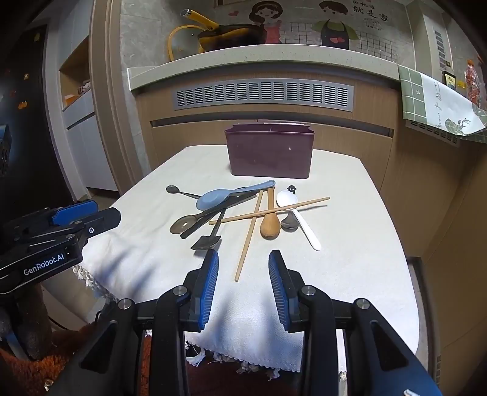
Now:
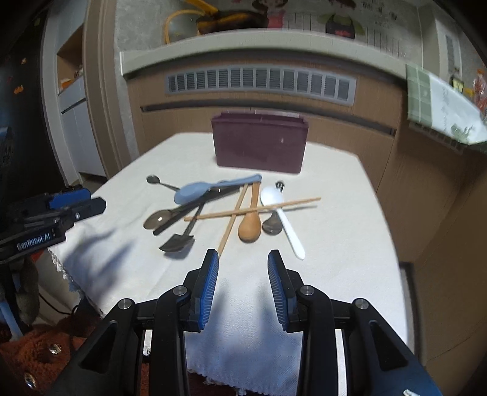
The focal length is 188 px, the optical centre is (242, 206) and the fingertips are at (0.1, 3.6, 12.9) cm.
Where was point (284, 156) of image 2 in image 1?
[293, 162]
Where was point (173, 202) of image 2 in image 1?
[196, 208]
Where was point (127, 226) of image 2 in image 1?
[152, 233]
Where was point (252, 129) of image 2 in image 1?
[263, 139]
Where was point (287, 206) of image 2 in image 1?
[301, 206]
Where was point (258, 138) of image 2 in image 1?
[269, 147]
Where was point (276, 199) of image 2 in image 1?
[290, 201]
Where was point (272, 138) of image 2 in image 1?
[281, 146]
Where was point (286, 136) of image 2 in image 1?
[293, 143]
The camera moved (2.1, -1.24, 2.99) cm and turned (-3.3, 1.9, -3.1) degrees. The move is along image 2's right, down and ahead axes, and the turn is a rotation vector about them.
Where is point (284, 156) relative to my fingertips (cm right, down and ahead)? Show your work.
Match in image 1: (293, 162)
Lens distortion: small
With the camera's turn undone = (293, 162) rotated by (3.3, -1.9, 3.1) degrees = (290, 154)
Parallax in x = 290 - 284 = 6 px, too small to triangulate
Depth by eye: about 34.7 cm
Right of the camera: about 8.0 cm
Down from the camera: about -9.7 cm
Offset = (right, down, depth) - fingertips = (8.0, -9.7, 34.7) - (0.1, 3.6, 12.9) = (7.9, -13.3, 21.8) cm
If I closed now, would that point be between the fingertips? no
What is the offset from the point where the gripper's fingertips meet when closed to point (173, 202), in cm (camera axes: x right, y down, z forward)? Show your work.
Match in image 1: (196, 208)
Lens distortion: too large to triangulate
Depth by eye: about 30.3 cm
Right of the camera: about -11.7 cm
Down from the camera: about -0.8 cm
Offset = (right, down, depth) - fingertips = (-11.7, -0.8, 30.3) - (0.1, 3.6, 12.9) = (-11.8, -4.4, 17.4) cm
If I closed now, would that point be between the fingertips? no
